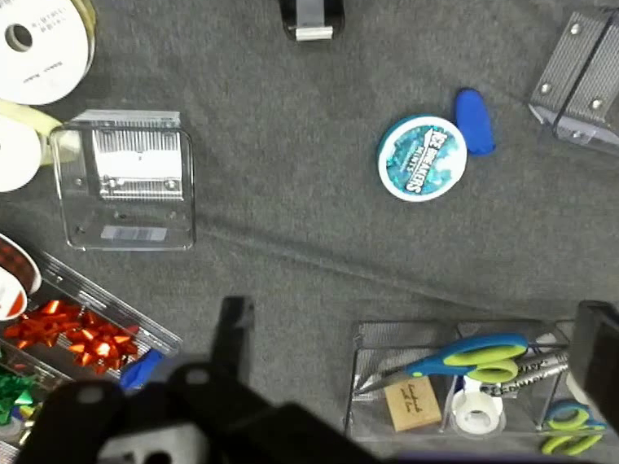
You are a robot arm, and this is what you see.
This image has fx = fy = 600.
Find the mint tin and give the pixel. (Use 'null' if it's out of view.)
(423, 158)
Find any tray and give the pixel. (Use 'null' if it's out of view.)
(389, 339)
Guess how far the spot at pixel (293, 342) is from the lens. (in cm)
62
